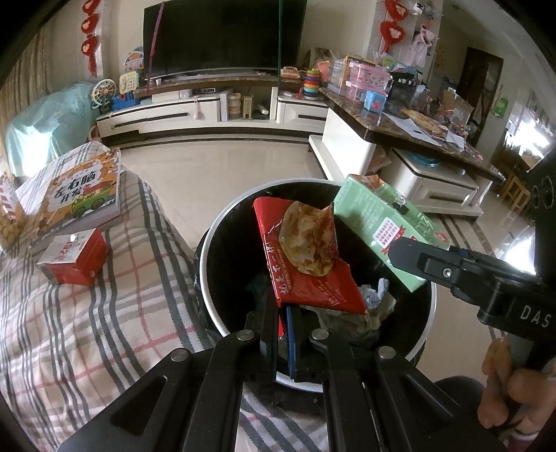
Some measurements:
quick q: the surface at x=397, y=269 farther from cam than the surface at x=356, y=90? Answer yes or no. No
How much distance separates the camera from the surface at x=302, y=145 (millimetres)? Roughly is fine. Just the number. 1385
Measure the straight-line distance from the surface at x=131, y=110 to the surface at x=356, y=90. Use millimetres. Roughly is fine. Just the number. 1475
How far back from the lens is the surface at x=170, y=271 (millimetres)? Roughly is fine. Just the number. 155
